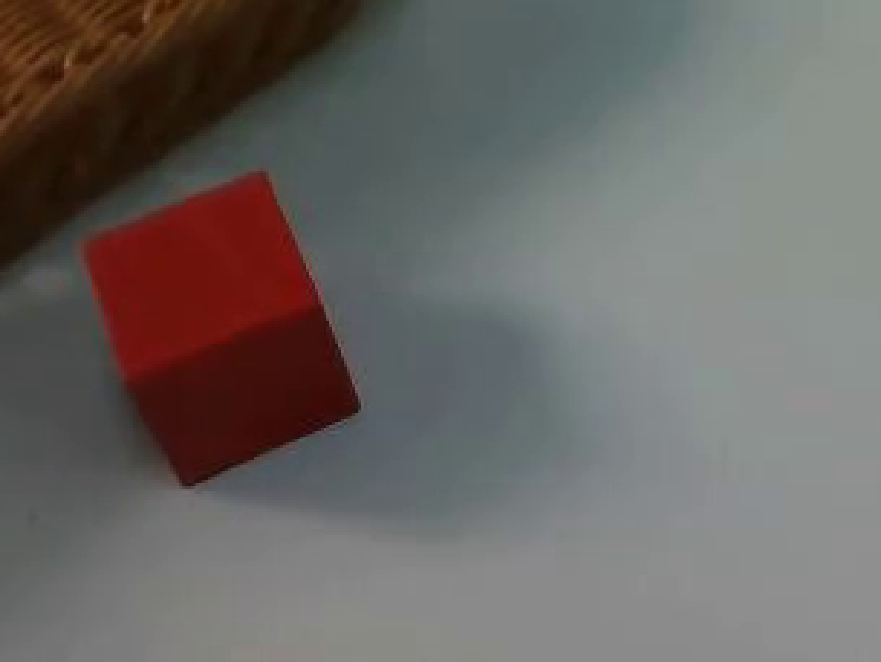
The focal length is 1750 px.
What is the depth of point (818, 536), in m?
0.43
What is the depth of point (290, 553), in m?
0.44
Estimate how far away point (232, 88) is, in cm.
52.5
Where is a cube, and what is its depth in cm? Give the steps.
Location: (220, 325)
Endpoints: (165, 206), (268, 451)
Apparent size = √((268 − 165)² + (451 − 206)²) = 266 px
Physical size ≈ 6.8 cm
Depth = focal length × physical size ÷ apparent size = 1750 × 6.8 ÷ 266 = 44.7 cm
